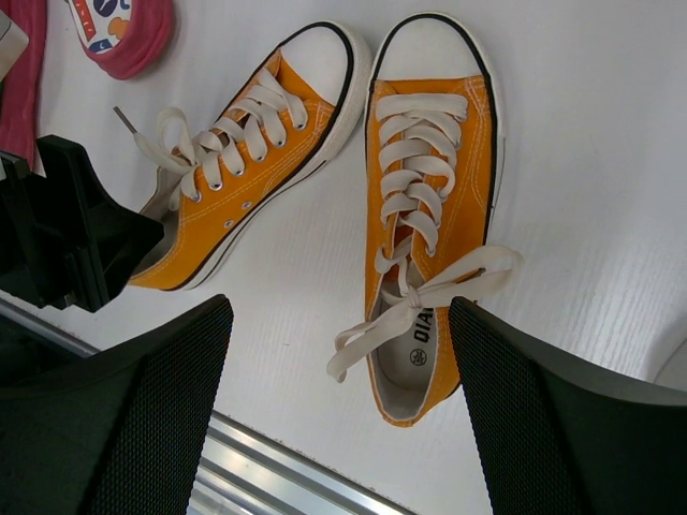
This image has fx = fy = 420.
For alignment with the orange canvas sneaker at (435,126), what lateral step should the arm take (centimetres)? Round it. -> right 5cm
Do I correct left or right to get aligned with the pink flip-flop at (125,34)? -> left
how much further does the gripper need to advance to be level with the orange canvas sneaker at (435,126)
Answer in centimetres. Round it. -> 13cm
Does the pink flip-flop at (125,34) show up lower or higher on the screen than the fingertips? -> higher
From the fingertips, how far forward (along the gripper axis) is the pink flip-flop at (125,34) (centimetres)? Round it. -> 27cm
